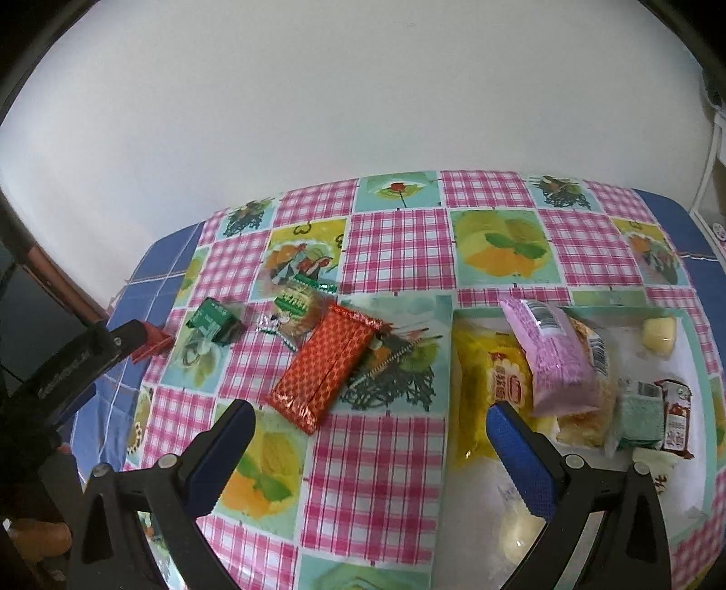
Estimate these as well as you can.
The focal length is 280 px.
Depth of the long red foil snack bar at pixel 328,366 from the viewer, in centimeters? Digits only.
24.7

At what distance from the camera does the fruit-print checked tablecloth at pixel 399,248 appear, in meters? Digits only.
0.309

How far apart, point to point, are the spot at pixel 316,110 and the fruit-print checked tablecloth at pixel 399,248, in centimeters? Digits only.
24.1

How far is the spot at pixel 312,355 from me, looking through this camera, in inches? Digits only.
10.1

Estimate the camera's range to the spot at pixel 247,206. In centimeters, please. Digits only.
42.7

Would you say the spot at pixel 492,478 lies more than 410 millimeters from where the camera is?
nope

